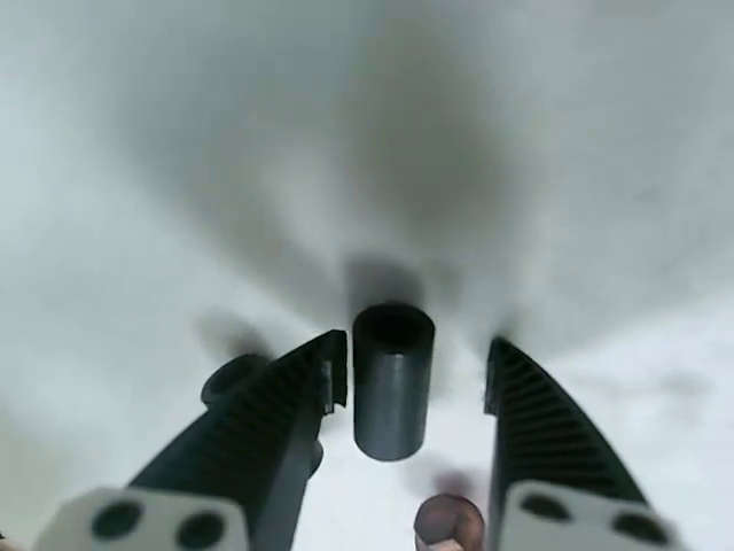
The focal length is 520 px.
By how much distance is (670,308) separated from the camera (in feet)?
0.373

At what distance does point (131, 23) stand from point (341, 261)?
63 mm

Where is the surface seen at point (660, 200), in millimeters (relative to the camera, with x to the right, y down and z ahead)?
(55, -15, 101)

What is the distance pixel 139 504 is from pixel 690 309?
112 millimetres

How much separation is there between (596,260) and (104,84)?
0.358 feet

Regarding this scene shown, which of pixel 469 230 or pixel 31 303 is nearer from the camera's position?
pixel 469 230

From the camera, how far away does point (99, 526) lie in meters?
0.071

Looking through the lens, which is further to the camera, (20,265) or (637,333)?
(20,265)

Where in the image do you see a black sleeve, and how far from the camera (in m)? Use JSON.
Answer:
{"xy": [391, 389], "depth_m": 0.121}

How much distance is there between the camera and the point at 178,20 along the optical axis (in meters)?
0.097

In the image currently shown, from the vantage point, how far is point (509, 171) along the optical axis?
0.339ft

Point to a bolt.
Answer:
[449,524]

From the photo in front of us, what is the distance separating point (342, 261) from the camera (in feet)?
0.400

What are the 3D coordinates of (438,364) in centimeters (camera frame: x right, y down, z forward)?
(1.6, 2.3, 13.5)

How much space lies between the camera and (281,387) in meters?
0.107

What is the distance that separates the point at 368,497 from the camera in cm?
17.1

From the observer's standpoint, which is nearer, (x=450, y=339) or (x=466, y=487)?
(x=450, y=339)

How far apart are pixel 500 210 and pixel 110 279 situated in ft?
0.332

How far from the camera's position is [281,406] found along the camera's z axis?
102 millimetres
